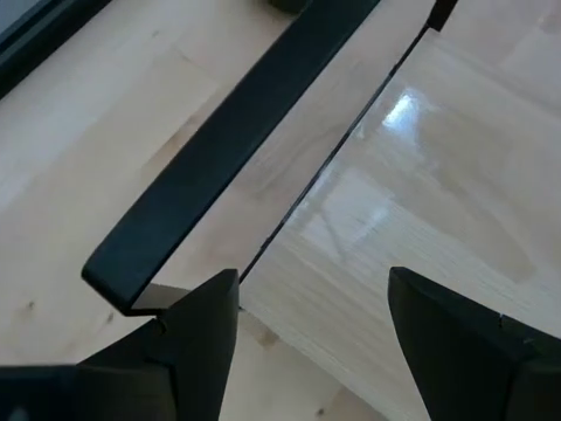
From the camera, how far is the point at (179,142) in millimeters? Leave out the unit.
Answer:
256
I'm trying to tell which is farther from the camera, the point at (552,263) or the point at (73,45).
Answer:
point at (73,45)
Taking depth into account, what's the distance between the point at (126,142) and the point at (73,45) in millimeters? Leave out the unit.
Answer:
89
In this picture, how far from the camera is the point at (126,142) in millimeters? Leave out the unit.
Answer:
255
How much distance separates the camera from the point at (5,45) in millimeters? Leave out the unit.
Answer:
253
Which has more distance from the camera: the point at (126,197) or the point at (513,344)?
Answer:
point at (126,197)
